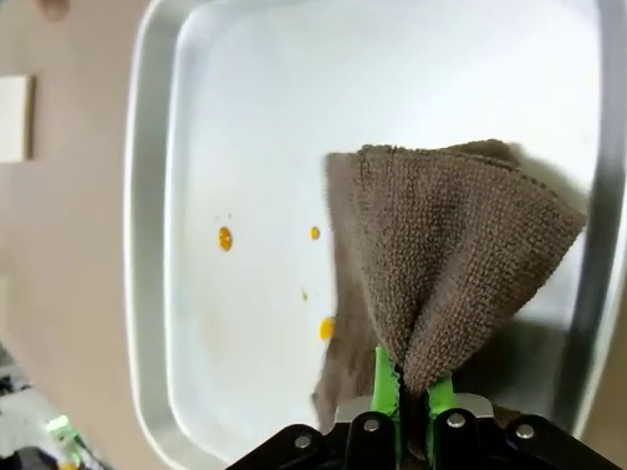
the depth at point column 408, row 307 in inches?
4.9 in
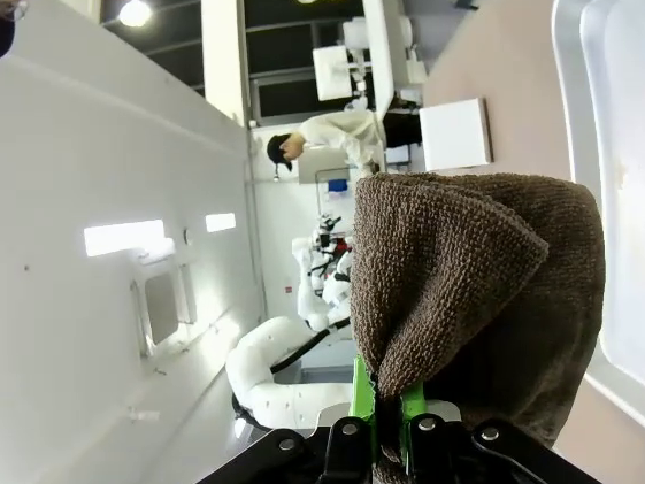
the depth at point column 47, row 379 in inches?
65.1 in
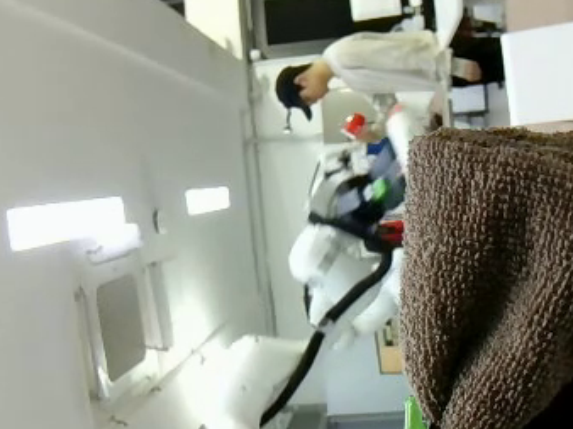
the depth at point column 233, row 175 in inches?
213.2 in
